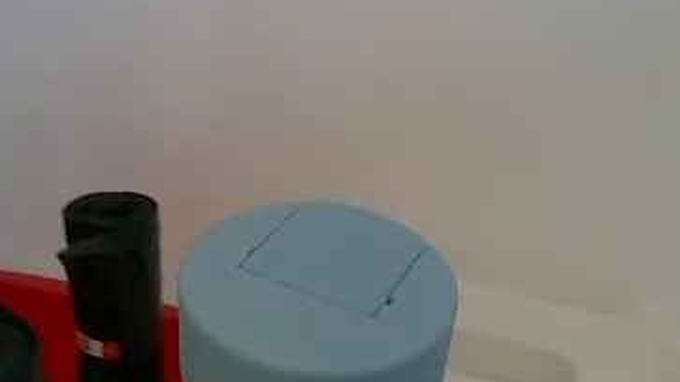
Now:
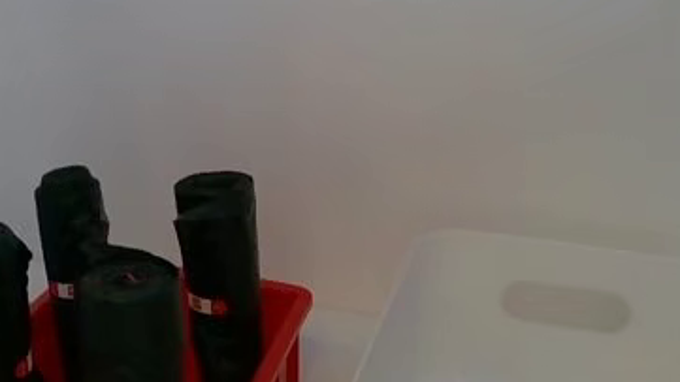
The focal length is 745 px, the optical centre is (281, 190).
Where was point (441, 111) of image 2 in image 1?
[388, 128]
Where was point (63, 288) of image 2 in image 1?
out of view
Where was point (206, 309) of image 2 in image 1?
[96, 351]
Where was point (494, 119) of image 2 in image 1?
[446, 142]
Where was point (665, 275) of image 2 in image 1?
[619, 340]
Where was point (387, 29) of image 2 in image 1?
[333, 29]
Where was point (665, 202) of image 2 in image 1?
[625, 249]
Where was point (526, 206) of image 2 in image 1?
[473, 239]
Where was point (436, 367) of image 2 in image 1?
out of view
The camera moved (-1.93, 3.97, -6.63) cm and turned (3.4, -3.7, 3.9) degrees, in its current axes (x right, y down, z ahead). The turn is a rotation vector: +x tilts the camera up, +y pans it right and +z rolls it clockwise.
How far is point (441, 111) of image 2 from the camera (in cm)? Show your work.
Same point in image 1: (388, 128)
Lens distortion: small
Corrected for the turn = (388, 128) rotated by (-3.4, 3.7, -3.9) degrees = (434, 163)
Shift in y = 163 − 111 = 52 px
Pixels from centre = 163 − 190 = -27 px
Depth = (focal length × move down − pixels from centre × move ahead) ÷ shift = (745 × 3.97 − (-27) × (-6.63)) ÷ 52 = (2957.65 − 179.01) ÷ 52 = 2778.64 ÷ 52 = 53.4 cm
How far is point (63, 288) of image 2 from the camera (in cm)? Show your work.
Same point in image 1: out of view, so can't triangulate
Estimated depth ≈ 46.4 cm
